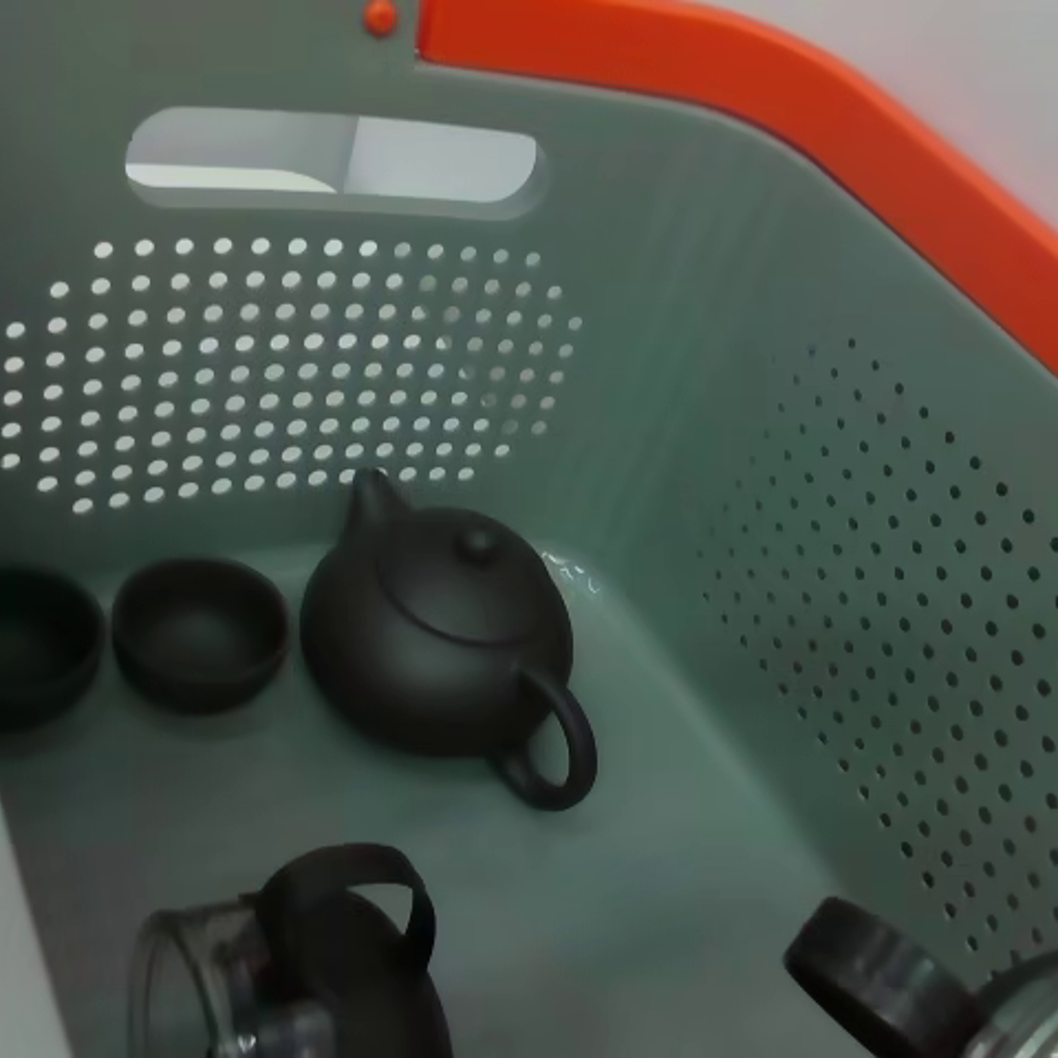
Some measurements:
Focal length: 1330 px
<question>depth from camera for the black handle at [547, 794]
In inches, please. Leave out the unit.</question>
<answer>15.0</answer>
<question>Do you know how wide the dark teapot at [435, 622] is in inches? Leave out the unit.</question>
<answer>3.2</answer>
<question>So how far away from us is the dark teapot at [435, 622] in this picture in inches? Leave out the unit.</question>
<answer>14.4</answer>
